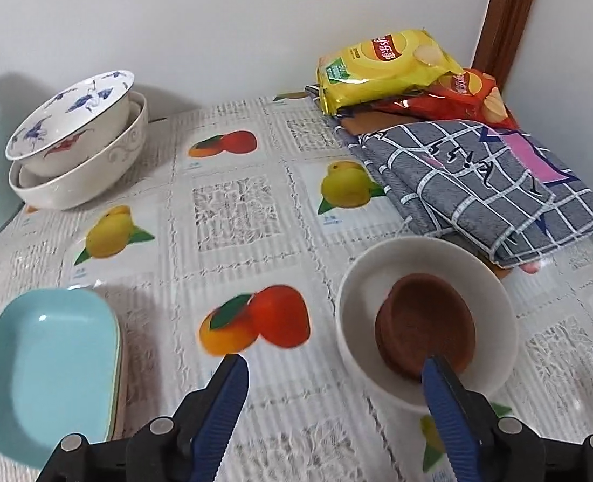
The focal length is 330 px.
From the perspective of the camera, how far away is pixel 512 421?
2.47 inches

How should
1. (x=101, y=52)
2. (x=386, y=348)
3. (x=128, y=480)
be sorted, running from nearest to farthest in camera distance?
(x=128, y=480)
(x=386, y=348)
(x=101, y=52)

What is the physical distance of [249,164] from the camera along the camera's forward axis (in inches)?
14.23

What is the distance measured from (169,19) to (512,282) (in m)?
0.518

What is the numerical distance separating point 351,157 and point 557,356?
30.0cm

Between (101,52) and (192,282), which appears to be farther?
(101,52)

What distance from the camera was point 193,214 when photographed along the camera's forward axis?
313 millimetres

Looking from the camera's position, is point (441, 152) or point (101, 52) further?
point (101, 52)

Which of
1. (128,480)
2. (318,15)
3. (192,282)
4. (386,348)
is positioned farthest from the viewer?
(318,15)

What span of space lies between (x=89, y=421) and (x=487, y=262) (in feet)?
1.192

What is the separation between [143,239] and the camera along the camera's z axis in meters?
0.295

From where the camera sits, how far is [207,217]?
0.311m

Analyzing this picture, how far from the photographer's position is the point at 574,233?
26.9 centimetres

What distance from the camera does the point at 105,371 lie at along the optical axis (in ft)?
0.674

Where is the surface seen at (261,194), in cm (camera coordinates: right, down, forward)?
(-3.5, -4.7, 33.0)

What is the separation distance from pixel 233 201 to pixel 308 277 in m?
0.114

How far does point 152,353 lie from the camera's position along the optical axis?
0.742ft

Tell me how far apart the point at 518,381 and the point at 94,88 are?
58.2 centimetres

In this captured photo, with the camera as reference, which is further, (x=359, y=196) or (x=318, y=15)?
(x=318, y=15)

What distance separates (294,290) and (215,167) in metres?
0.179

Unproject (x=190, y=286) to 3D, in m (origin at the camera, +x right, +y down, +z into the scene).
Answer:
(-0.089, 0.036, 0.264)

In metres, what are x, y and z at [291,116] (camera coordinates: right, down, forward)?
(-0.009, -0.169, 0.430)

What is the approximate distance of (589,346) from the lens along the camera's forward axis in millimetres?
209
